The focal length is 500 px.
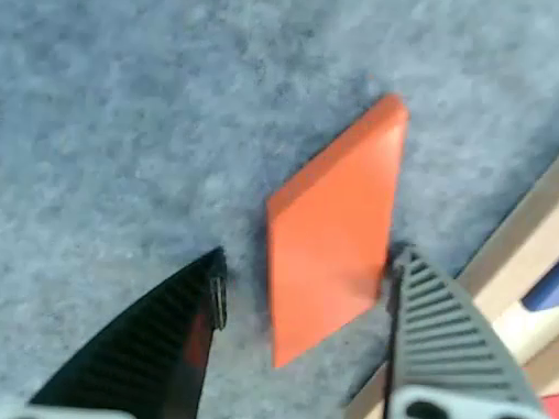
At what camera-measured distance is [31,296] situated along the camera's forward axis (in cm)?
12.6

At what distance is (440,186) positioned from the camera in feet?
0.36

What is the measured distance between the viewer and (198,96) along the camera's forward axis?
0.10 m

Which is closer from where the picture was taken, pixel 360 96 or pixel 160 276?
pixel 360 96

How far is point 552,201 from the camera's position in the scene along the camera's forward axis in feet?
0.35

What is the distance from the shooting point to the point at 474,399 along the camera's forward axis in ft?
0.25

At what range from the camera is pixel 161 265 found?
4.78 inches

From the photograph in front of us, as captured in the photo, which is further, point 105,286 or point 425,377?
point 105,286

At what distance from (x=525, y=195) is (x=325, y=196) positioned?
45mm

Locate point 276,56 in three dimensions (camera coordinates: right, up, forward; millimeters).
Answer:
(-1, 29, 92)

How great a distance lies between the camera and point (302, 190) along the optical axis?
0.332 ft

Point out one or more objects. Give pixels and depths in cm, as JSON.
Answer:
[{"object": "tray", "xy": [545, 220], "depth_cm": 10.7}]

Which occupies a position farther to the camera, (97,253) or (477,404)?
(97,253)

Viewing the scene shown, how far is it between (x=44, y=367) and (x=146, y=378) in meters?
0.07

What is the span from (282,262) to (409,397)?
0.133ft

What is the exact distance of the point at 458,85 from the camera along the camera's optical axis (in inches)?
3.79

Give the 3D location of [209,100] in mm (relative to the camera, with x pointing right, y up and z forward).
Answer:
(-14, 22, 97)

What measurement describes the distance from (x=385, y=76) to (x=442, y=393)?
56 mm
